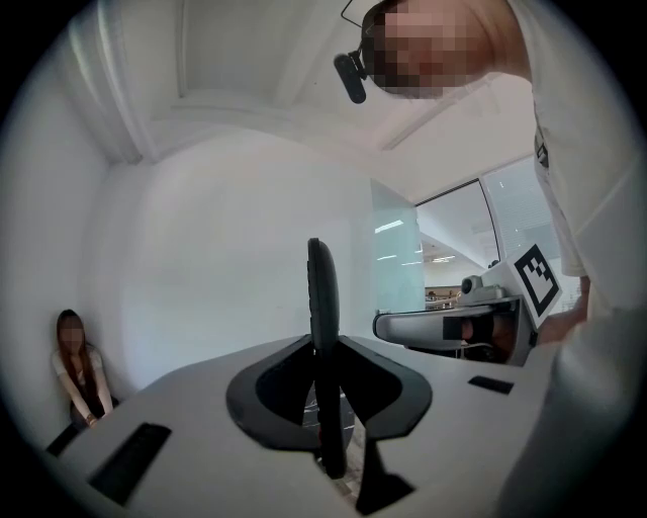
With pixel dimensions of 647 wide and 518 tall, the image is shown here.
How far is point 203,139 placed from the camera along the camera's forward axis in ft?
2.788

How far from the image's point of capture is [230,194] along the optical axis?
91.2cm

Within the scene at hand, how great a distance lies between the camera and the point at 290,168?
1.139 meters

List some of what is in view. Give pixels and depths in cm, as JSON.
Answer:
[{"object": "remote", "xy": [321, 294], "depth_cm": 10.1}]

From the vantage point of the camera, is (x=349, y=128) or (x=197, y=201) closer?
(x=197, y=201)

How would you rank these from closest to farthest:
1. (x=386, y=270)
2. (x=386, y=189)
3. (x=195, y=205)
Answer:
(x=195, y=205) < (x=386, y=270) < (x=386, y=189)

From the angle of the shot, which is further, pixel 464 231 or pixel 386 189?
pixel 464 231

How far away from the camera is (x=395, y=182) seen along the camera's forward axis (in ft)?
5.838

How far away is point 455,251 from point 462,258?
72.2 centimetres

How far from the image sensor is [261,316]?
90.0cm

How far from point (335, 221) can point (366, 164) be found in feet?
3.526

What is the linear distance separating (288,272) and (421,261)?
156.1 centimetres

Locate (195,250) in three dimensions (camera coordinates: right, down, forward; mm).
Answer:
(-787, -52, 774)

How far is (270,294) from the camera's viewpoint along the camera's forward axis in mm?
947

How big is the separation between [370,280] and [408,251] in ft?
2.222

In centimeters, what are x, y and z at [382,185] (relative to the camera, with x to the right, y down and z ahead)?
(66.5, -83.2, 157.0)

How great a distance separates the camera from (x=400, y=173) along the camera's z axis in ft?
6.181

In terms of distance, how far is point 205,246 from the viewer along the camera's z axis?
2.643 feet
